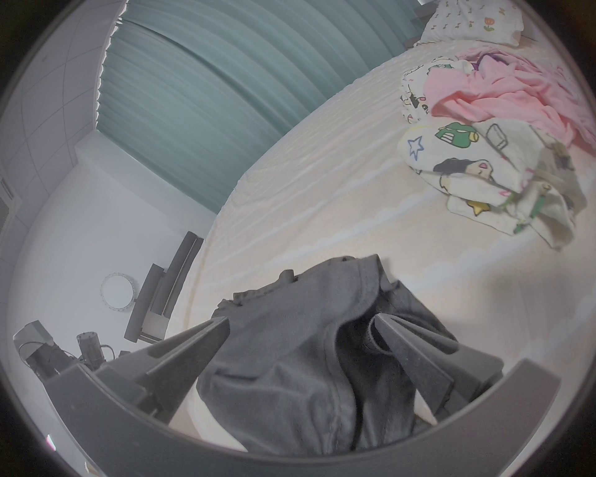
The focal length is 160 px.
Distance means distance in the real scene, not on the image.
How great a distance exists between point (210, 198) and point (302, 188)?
2274mm

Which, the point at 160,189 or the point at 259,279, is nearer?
the point at 259,279

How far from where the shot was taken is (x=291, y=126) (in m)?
1.26

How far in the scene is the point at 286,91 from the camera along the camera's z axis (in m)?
1.00

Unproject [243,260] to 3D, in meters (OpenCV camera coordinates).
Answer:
(-0.121, 0.048, 0.349)

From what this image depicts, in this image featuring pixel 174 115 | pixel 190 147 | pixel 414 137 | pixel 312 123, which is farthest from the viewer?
pixel 190 147

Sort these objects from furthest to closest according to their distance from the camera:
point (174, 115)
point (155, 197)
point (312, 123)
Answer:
point (155, 197) > point (174, 115) > point (312, 123)

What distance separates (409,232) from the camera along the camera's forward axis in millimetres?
128

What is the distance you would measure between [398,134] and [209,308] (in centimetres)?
54.3

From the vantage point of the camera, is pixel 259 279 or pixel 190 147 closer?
pixel 259 279

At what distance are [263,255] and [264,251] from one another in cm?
1.0

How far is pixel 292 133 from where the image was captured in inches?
34.04

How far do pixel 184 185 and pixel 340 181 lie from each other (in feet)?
8.20

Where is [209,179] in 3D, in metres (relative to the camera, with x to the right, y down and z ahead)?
(-1.144, -0.776, 1.869)

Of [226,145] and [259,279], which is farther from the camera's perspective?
[226,145]

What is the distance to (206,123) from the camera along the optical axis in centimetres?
126.6

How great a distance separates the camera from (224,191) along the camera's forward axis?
201.8cm

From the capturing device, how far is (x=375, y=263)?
0.369ft

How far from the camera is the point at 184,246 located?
196.1 cm

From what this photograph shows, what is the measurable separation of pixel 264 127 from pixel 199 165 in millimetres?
1008

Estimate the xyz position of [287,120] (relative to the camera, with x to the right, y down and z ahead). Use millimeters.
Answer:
(-86, -1037, 1219)

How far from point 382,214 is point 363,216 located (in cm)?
2.3

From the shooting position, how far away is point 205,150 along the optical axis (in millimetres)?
1520
